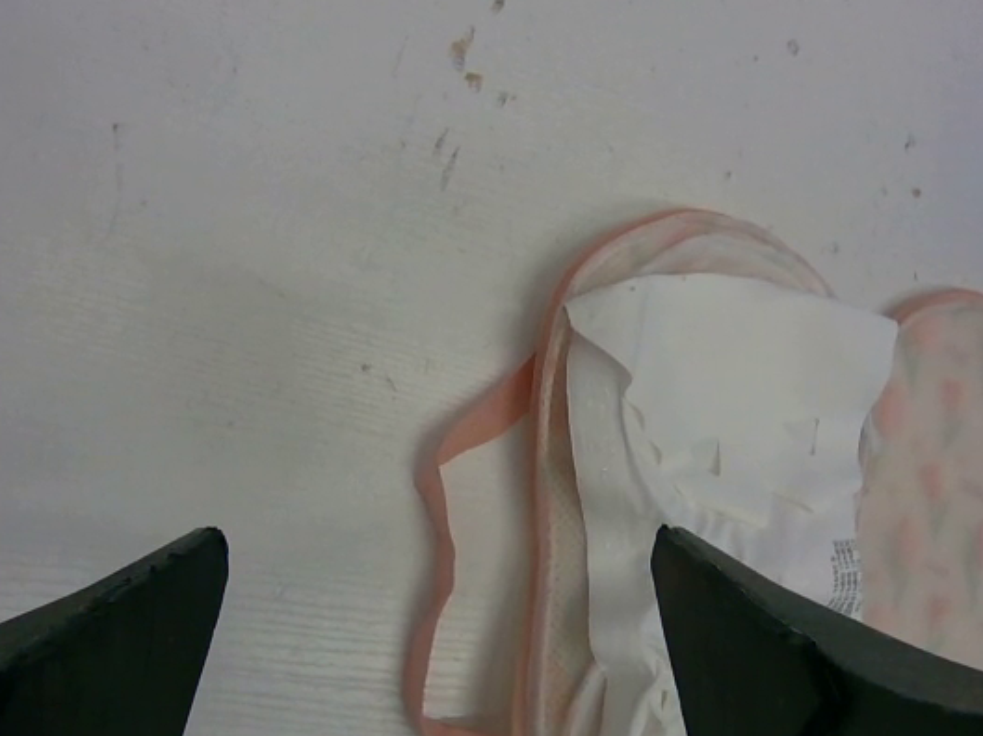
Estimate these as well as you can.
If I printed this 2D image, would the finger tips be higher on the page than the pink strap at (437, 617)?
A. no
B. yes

B. yes

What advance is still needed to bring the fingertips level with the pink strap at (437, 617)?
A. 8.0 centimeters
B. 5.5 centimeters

B. 5.5 centimeters

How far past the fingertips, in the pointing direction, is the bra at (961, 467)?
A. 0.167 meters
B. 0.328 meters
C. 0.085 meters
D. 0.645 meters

A. 0.167 meters

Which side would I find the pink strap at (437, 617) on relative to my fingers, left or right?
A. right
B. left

B. left

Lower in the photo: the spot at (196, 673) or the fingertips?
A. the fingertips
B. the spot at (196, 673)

B. the spot at (196, 673)

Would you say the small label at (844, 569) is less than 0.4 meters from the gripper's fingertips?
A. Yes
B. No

A. Yes

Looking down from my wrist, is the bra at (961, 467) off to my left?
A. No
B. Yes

A. No

